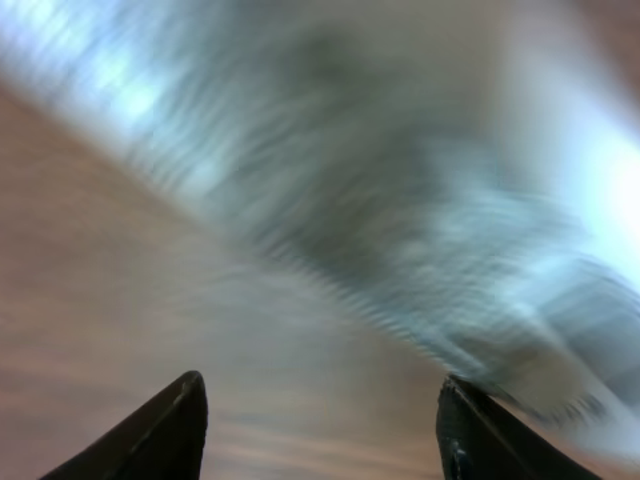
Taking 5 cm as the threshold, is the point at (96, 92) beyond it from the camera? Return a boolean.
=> True
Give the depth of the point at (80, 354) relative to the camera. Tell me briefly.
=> The point at (80, 354) has a depth from the camera of 13.7 cm.
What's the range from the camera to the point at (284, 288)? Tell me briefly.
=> Measured from the camera, the point at (284, 288) is 11.9 cm away.
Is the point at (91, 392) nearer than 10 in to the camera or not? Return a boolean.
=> True
